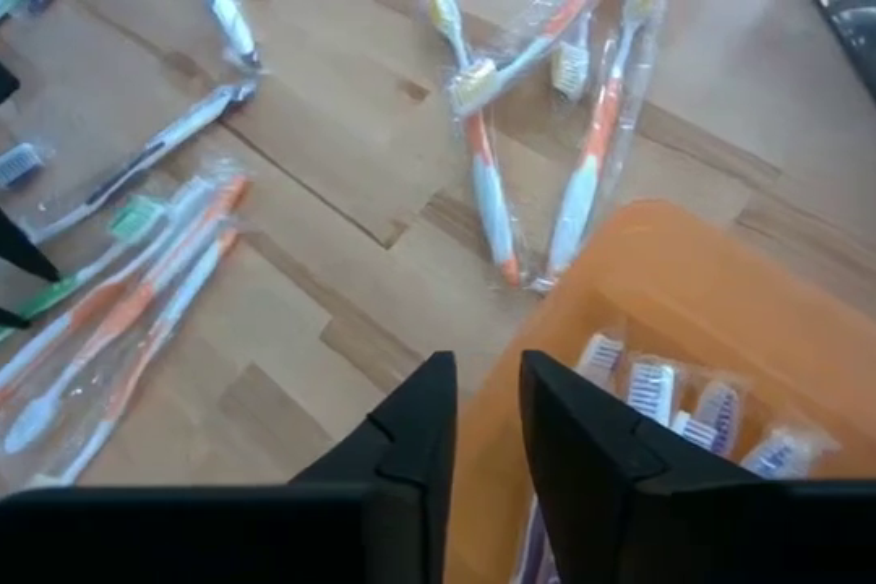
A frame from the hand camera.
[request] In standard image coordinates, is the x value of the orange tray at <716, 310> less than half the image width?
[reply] no
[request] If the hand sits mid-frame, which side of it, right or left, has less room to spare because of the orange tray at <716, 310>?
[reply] right
